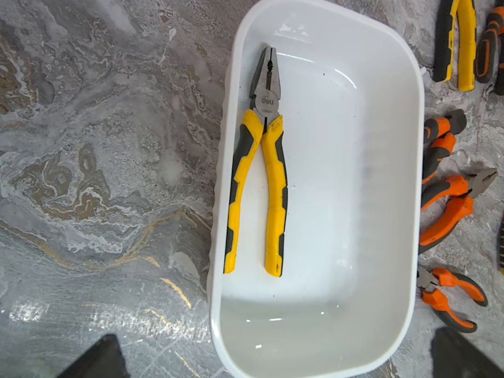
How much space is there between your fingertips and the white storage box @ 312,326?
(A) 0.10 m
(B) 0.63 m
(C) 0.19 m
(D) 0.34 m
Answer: C
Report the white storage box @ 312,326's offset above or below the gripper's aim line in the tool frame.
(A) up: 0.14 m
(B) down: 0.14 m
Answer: B
